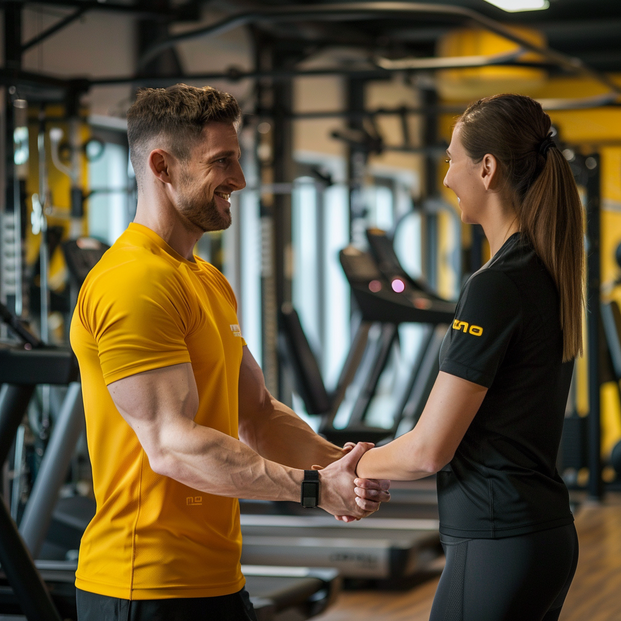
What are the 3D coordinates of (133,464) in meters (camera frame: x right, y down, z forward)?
(-0.30, 0.26, 2.76)

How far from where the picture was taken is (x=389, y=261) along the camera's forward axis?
1138 cm

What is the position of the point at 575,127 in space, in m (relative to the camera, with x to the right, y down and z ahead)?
(2.80, -1.93, 17.03)

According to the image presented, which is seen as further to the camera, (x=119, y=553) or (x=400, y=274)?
(x=400, y=274)

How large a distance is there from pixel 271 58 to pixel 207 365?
1117cm

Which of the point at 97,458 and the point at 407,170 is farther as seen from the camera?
the point at 407,170

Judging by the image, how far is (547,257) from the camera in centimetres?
272

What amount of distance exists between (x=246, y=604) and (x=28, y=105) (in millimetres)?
6359

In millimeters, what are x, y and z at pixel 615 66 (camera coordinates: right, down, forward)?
(3080, -2467, 16282)

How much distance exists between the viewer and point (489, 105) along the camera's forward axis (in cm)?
281

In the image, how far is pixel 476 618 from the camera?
267 centimetres

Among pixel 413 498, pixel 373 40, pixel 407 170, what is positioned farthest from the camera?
pixel 407 170

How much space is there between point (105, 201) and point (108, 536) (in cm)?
857

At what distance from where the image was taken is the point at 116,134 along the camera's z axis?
38.1ft

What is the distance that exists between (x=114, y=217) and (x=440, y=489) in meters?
8.74

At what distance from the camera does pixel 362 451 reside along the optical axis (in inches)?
126

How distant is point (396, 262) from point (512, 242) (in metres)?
8.69

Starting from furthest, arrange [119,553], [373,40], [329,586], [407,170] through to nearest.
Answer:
[407,170], [373,40], [329,586], [119,553]

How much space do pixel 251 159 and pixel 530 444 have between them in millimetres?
10144

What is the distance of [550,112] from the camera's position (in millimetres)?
15535

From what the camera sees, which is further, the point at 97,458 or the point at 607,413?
the point at 607,413

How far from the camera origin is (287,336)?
10081mm

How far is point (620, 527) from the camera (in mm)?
9912
